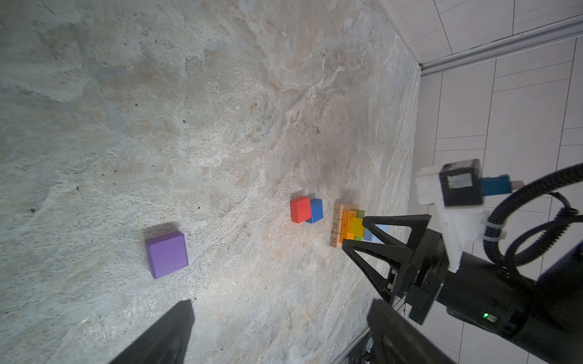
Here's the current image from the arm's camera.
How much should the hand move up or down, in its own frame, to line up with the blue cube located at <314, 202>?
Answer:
2.6 inches down
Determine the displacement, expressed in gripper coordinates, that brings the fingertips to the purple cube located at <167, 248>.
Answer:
3.9 inches left, 1.3 inches down, 3.2 inches forward
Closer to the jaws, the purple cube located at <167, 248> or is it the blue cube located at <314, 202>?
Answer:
purple cube
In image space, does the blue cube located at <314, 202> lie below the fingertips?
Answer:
no
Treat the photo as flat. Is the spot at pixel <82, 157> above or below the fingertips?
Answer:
above
